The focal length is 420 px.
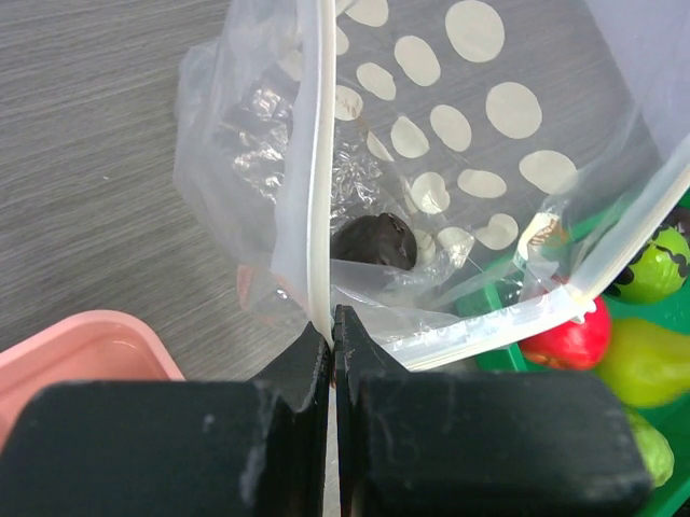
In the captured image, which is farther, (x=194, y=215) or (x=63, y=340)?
(x=194, y=215)

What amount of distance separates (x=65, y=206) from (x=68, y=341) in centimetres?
10.0

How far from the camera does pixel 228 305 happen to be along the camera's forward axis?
0.293 m

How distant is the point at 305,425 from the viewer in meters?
0.046

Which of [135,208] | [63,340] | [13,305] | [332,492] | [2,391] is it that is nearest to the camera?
[332,492]

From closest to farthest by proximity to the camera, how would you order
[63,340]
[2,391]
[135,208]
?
[63,340] → [2,391] → [135,208]

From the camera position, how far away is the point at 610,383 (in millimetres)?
347

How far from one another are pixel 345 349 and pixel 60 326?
15.2cm

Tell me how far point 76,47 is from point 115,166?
0.283 ft

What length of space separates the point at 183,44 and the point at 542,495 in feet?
1.182

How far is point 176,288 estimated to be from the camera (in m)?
0.282

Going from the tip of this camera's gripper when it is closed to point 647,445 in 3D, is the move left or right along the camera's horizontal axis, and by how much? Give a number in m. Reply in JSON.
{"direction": "right", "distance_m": 0.237}

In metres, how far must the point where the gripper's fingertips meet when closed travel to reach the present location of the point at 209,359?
0.167

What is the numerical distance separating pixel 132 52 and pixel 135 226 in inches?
5.02

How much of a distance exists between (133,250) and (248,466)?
0.280 meters

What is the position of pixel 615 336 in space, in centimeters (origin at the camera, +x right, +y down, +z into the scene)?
(22.5, 6.4, 35.1)

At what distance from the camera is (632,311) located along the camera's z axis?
44.5cm

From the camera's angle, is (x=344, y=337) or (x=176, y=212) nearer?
(x=344, y=337)

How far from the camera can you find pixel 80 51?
28.4 centimetres

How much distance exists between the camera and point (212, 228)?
0.971 feet

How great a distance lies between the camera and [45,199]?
262 mm

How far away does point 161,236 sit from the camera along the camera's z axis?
0.284m

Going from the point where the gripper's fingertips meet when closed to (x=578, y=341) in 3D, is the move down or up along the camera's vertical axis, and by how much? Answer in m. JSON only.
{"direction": "down", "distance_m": 0.044}

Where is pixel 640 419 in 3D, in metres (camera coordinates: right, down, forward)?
(0.242, 0.131, 0.344)

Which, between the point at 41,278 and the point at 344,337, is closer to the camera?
the point at 344,337

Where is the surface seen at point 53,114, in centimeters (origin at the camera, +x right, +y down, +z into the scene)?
(-19.0, -9.5, 27.2)

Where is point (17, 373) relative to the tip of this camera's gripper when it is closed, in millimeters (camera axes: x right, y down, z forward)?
(-160, 38, 59)
